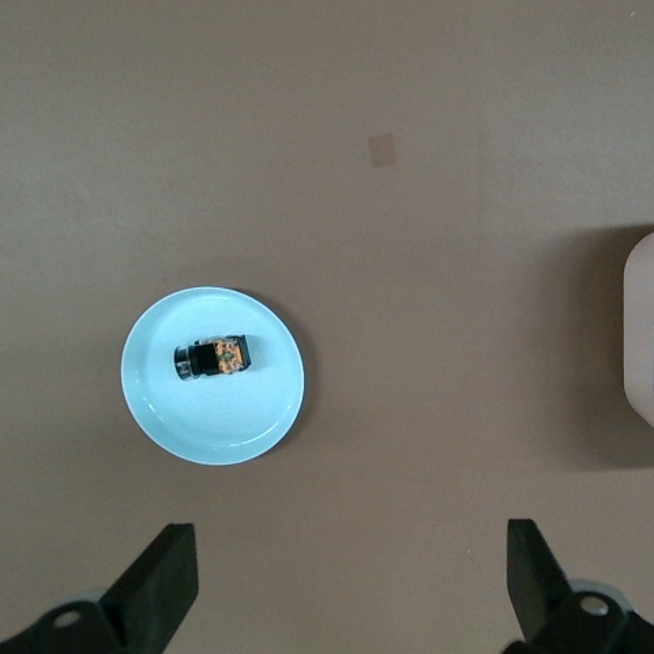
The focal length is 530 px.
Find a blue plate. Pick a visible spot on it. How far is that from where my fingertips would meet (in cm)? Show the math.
Where the fingertips would meet: at (355, 532), depth ≈ 16.4 cm
Blue plate: at (222, 418), depth ≈ 55.7 cm
Forward = object depth − fingertip depth = 55.7 − 16.4 = 39.3 cm
Right of the fingertips ≈ -16.5 cm
Down from the fingertips ≈ 2.9 cm
Distance = √(forward² + right² + down²) = √(39.3² + (-16.5)² + 2.9²) = 42.7 cm
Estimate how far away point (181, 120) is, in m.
0.509
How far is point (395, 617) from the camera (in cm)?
59.6
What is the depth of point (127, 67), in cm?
50.1
